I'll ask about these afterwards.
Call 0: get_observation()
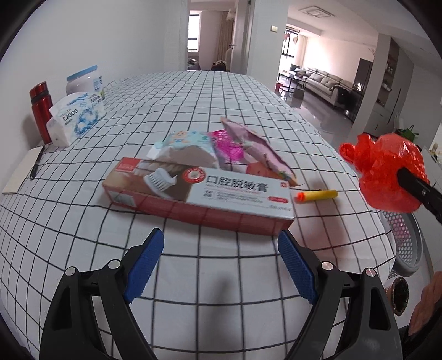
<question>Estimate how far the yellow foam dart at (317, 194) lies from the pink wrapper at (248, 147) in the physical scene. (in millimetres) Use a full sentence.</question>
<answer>The distance from the pink wrapper at (248, 147) to the yellow foam dart at (317, 194) is 117 millimeters.</answer>
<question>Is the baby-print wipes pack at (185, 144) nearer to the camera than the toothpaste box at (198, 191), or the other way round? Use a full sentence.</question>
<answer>Measured from the camera, the closer of the toothpaste box at (198, 191) and the baby-print wipes pack at (185, 144) is the toothpaste box.</answer>
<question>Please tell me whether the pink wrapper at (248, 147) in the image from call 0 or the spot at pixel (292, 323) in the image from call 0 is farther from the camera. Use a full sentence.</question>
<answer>Between the spot at pixel (292, 323) in the image from call 0 and the pink wrapper at (248, 147) in the image from call 0, the one that lies farther from the camera is the pink wrapper at (248, 147) in the image from call 0.</answer>
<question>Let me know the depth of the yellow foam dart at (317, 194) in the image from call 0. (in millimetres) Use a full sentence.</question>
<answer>Measured from the camera, the yellow foam dart at (317, 194) in the image from call 0 is 209 millimeters away.</answer>
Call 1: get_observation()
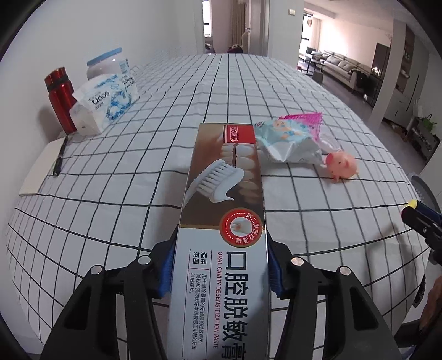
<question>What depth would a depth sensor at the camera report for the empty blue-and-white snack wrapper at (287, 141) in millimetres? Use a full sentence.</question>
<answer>The distance between the lens and the empty blue-and-white snack wrapper at (287, 141) is 158 millimeters.</answer>
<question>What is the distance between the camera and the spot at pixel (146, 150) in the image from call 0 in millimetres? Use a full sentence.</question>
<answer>The depth at the spot at pixel (146, 150) in the image from call 0 is 265 millimeters.</answer>
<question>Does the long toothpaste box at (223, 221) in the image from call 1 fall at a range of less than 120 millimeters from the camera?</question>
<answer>Yes.</answer>
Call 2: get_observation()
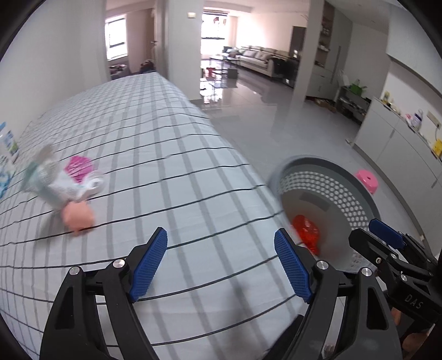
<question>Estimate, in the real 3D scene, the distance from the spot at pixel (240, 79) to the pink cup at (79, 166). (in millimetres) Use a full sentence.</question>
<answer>The distance from the spot at pixel (240, 79) to the pink cup at (79, 166) is 4191 millimeters.</answer>
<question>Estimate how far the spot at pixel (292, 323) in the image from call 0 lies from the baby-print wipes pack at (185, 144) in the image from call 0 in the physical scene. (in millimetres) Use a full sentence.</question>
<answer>The straight-line distance between the baby-print wipes pack at (185, 144) in the image from call 0 and the spot at pixel (292, 323) in the image from call 0 is 225 millimeters.</answer>
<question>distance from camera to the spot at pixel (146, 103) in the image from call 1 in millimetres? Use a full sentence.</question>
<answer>The spot at pixel (146, 103) in the image from call 1 has a depth from the camera of 336 millimeters.</answer>
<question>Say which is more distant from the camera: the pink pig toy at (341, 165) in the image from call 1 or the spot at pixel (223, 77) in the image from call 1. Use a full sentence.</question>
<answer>As for the pink pig toy at (341, 165) in the image from call 1 and the spot at pixel (223, 77) in the image from call 1, the farther away is the spot at pixel (223, 77) in the image from call 1.</answer>
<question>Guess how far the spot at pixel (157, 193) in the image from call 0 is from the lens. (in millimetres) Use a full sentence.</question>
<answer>From where the picture was taken, the spot at pixel (157, 193) in the image from call 0 is about 158 millimeters away.</answer>
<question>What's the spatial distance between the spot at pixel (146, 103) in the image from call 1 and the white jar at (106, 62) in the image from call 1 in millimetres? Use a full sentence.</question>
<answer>The distance from the spot at pixel (146, 103) in the image from call 1 to the white jar at (106, 62) in the image from call 1 is 230 millimeters.</answer>
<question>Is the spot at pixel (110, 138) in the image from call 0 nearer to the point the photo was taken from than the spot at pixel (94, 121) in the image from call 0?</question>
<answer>Yes.</answer>
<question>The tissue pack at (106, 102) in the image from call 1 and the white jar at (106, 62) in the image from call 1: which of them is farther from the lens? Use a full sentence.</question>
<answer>Of the two, the tissue pack at (106, 102) in the image from call 1 and the white jar at (106, 62) in the image from call 1, the farther is the white jar.</answer>
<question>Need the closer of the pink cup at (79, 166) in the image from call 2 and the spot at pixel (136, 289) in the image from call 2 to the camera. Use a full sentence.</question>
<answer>Of the pink cup at (79, 166) in the image from call 2 and the spot at pixel (136, 289) in the image from call 2, the shallower in depth is the spot at pixel (136, 289) in the image from call 2.</answer>
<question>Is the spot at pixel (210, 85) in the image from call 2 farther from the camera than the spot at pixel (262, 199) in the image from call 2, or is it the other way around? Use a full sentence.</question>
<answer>Between the spot at pixel (210, 85) in the image from call 2 and the spot at pixel (262, 199) in the image from call 2, the object deeper in the scene is the spot at pixel (210, 85) in the image from call 2.</answer>
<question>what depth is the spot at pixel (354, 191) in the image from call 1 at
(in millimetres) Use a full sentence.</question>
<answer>The camera sees the spot at pixel (354, 191) in the image from call 1 at a depth of 173 millimeters.</answer>
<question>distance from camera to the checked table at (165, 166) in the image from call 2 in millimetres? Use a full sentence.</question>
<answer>From the look of it, the checked table at (165, 166) in the image from call 2 is 235 millimeters from the camera.</answer>
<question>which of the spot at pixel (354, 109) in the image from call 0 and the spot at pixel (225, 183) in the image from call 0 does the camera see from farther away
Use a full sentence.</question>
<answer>From the camera's viewpoint, the farther of the spot at pixel (354, 109) in the image from call 0 and the spot at pixel (225, 183) in the image from call 0 is the spot at pixel (354, 109) in the image from call 0.</answer>
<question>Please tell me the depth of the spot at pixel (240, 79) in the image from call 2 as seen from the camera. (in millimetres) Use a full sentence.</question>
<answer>The z-distance from the camera to the spot at pixel (240, 79) in the image from call 2 is 3475 millimeters.</answer>
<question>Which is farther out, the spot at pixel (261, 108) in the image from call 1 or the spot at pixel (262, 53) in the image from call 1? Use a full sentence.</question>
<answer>As for the spot at pixel (261, 108) in the image from call 1 and the spot at pixel (262, 53) in the image from call 1, the farther away is the spot at pixel (262, 53) in the image from call 1.</answer>
